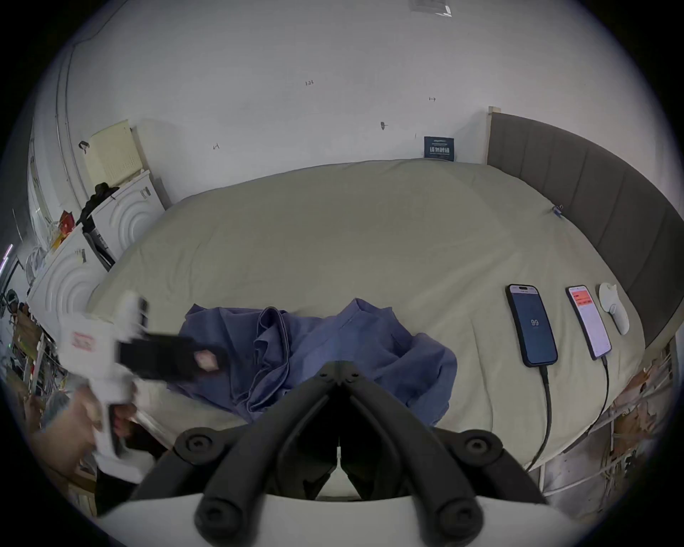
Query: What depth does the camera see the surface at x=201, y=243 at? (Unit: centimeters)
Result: 52.8 centimeters
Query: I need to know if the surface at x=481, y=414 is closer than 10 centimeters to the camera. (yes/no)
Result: no
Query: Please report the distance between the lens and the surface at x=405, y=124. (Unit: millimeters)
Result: 824 millimeters
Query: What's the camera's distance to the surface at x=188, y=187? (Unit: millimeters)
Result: 1090 millimeters
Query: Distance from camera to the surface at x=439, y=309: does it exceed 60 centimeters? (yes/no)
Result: no
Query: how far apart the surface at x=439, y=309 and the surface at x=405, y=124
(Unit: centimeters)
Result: 100.3 centimeters
